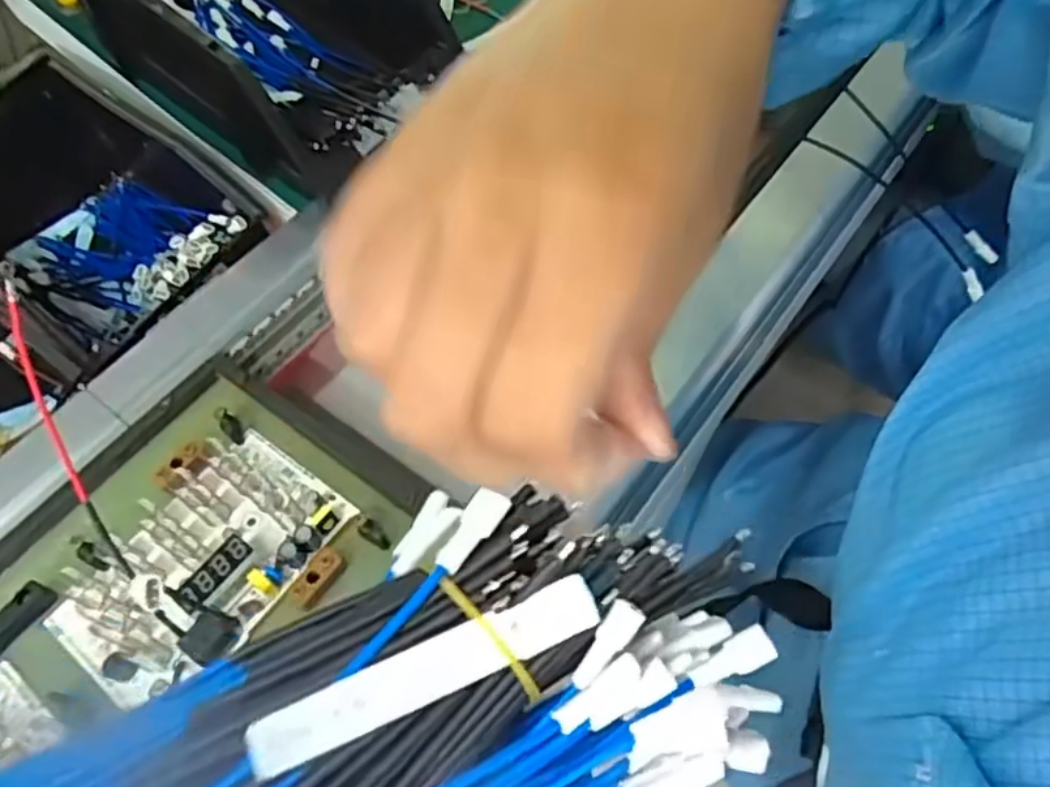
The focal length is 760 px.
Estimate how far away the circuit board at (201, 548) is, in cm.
38.0
